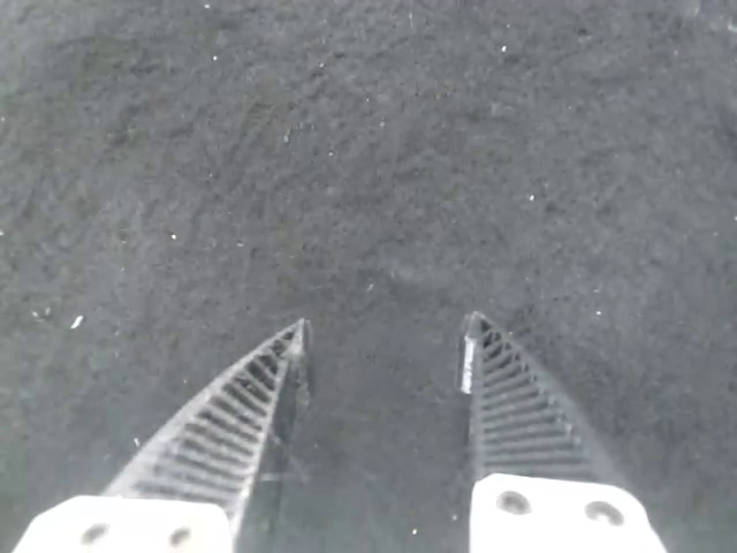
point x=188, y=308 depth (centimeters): 15.1
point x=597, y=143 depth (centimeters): 15.1
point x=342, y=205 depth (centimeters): 15.3
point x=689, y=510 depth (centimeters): 13.7
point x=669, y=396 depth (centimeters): 14.1
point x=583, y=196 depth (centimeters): 15.0
